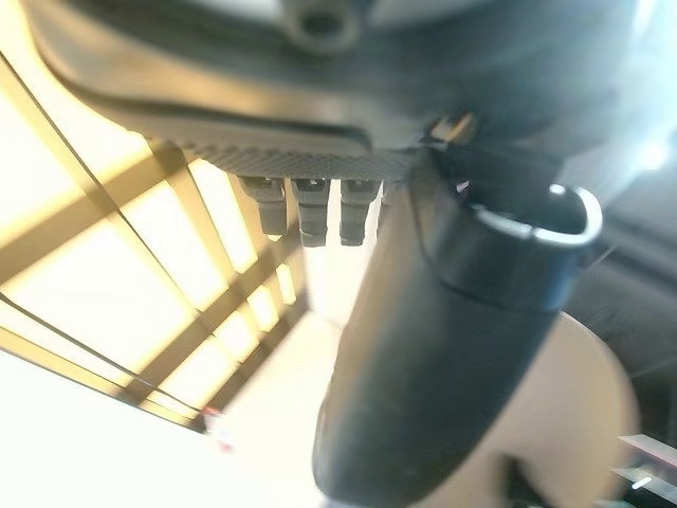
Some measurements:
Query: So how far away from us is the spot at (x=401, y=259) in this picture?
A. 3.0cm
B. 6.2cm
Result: B.
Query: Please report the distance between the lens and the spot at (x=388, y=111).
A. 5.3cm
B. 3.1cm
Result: A.
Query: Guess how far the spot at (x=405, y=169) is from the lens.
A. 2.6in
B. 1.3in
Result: A.
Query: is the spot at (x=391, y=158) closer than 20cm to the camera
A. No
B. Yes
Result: B.
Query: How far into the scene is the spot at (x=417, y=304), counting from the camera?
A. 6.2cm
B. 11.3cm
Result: A.
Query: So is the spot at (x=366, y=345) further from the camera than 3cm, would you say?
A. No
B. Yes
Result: B.
